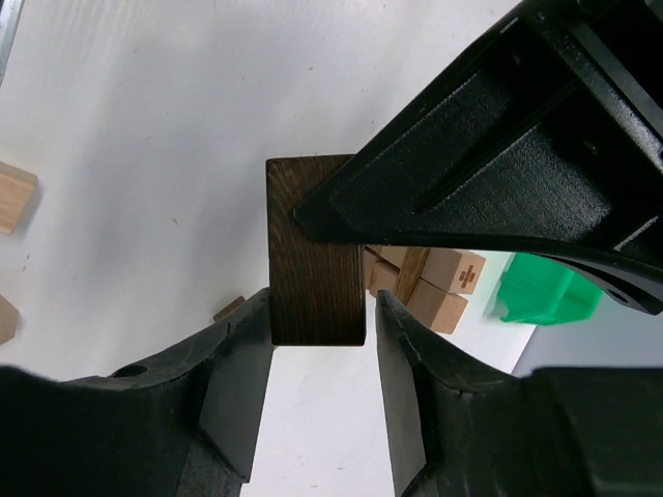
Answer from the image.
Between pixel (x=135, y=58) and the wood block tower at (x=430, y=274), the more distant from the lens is the wood block tower at (x=430, y=274).
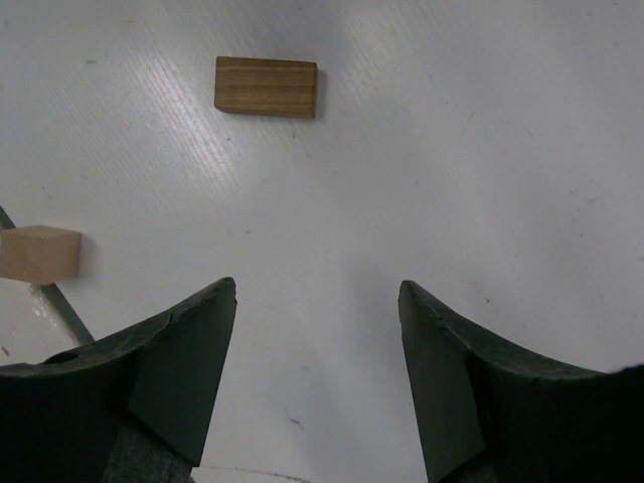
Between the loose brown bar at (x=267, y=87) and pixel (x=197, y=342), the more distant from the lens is the loose brown bar at (x=267, y=87).
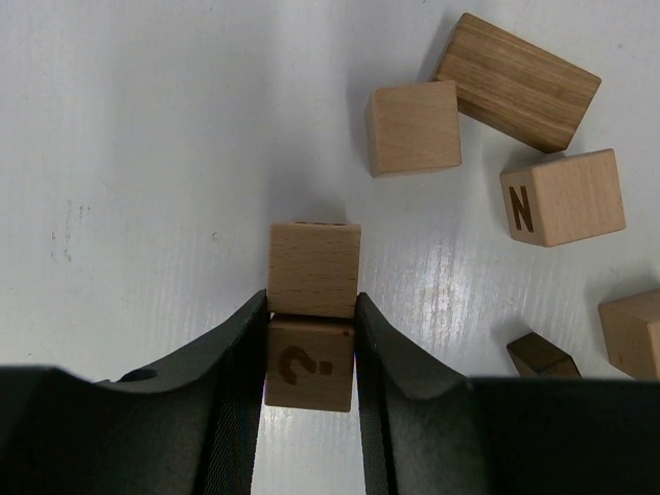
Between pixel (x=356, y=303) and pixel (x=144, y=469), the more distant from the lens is pixel (x=356, y=303).
